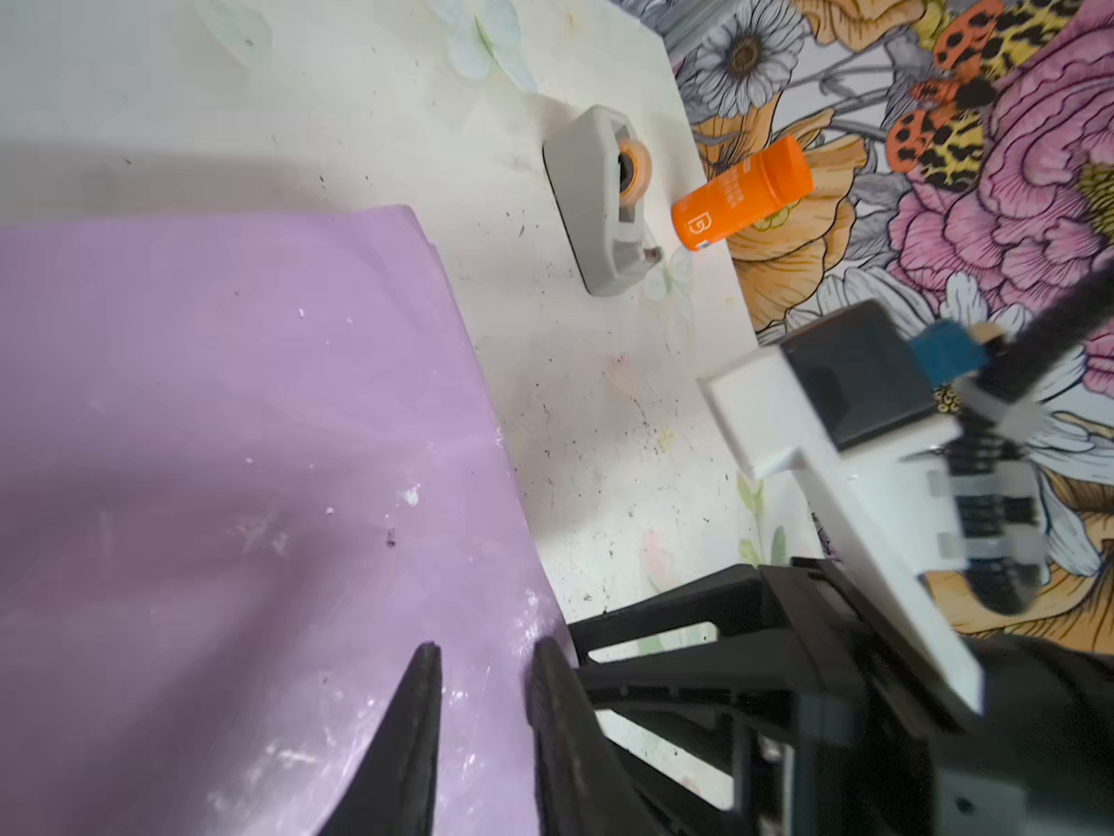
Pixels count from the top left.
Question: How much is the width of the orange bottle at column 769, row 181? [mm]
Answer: 52

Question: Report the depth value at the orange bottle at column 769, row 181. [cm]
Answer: 41.1

